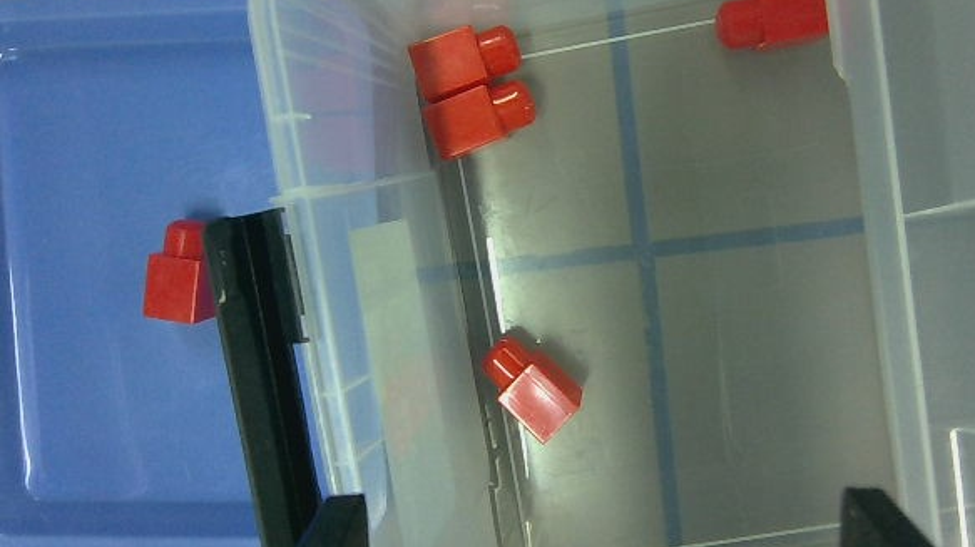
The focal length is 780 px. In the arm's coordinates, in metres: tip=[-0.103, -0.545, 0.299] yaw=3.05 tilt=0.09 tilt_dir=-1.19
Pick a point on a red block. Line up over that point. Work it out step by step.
Red block: at (176, 280)
Going straight down, the gripper lands at: (586, 309)
Gap right in the image ~ -0.231 m
Gap up in the image ~ 0.024 m
Image right, in the arm's axes = (cos(yaw), sin(yaw)) = (cos(3.05), sin(3.05)) = (-0.996, 0.091)
Image up, in the arm's axes = (-sin(yaw), cos(yaw)) = (-0.091, -0.996)
Move = gap right * image right + gap up * image up = -0.231 * (-0.996, 0.091) + 0.024 * (-0.091, -0.996) = (0.228, -0.045) m
Target = tip + move = (-0.103, -0.545) + (0.228, -0.045) = (0.125, -0.590) m
Distance to move = sqrt(0.228**2 + (-0.045)**2) = 0.232 m
Lined up already (within 0.02 m)? 0.232 >= 0.02, so no
